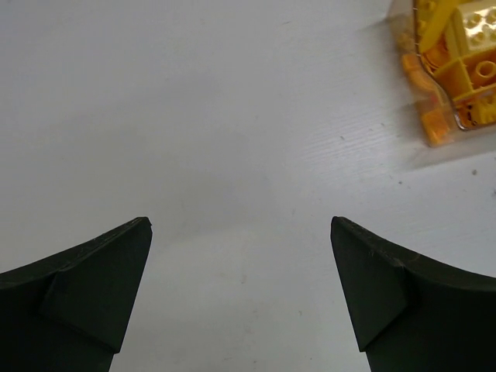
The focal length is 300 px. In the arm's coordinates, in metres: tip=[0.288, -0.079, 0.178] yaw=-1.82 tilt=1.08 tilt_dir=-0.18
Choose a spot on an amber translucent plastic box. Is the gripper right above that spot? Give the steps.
Amber translucent plastic box: at (445, 38)
Going straight down, the gripper lands at: (266, 236)
Error right in the image ≈ 0.177 m
Error up in the image ≈ 0.183 m
Image right, in the arm's axes = (cos(yaw), sin(yaw)) = (cos(-1.82), sin(-1.82)) = (-0.247, -0.969)
Image up, in the arm's axes = (-sin(yaw), cos(yaw)) = (0.969, -0.247)
Move = error right * image right + error up * image up = 0.177 * (-0.247, -0.969) + 0.183 * (0.969, -0.247) = (0.134, -0.217) m
Goal = tip + move = (0.288, -0.079) + (0.134, -0.217) = (0.422, -0.296) m
Distance to move = sqrt(0.134^2 + (-0.217)^2) = 0.255 m
Lined up (within 0.02 m)? 0.255 >= 0.02, so no
